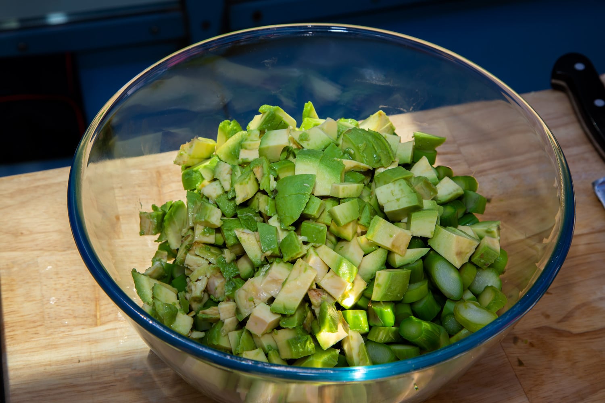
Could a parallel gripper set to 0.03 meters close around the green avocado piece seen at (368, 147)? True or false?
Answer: True
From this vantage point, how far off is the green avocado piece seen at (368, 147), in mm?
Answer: 472 millimeters
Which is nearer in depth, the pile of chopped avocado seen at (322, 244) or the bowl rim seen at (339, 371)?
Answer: The bowl rim
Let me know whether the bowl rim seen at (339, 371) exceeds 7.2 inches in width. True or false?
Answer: True
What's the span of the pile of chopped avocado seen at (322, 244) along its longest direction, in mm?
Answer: 192 millimeters
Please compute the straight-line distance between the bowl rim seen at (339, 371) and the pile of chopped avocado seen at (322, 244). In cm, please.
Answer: 9.3 centimeters
